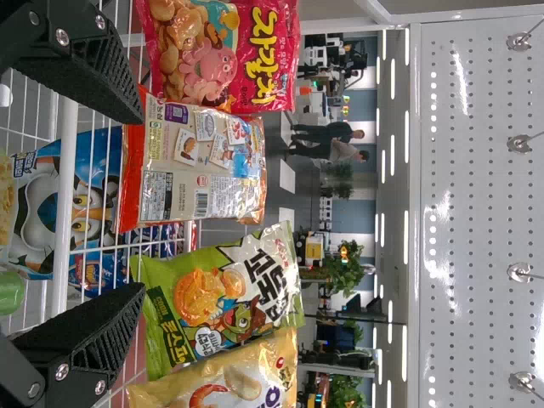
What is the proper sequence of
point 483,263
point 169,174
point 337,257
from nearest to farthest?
point 169,174 < point 483,263 < point 337,257

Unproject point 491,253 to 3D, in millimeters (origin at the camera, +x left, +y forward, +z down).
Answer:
(-302, 465, 73)

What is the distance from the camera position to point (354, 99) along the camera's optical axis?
272.88 inches

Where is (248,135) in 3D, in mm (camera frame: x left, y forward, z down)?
(39, 480, -95)

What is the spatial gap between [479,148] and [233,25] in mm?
380

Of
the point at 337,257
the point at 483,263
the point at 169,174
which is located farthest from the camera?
the point at 337,257

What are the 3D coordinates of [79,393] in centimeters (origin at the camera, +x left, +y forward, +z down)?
(5.0, 8.5, 4.9)

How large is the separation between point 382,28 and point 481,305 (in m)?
0.436

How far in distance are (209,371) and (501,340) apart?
0.402m

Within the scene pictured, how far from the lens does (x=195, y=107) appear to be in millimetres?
416

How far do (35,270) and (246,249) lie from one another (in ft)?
0.978

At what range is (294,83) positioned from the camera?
0.544 m

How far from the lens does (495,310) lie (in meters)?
0.461

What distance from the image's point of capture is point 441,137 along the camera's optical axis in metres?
0.485

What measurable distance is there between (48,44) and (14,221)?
1.626 feet

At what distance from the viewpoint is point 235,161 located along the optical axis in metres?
0.462

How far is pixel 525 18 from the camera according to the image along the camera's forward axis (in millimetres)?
468

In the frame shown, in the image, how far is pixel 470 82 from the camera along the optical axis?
1.575ft

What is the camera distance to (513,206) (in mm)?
462

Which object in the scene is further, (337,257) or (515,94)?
(337,257)

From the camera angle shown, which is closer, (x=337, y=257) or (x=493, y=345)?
(x=493, y=345)

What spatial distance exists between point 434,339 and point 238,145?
0.390 meters
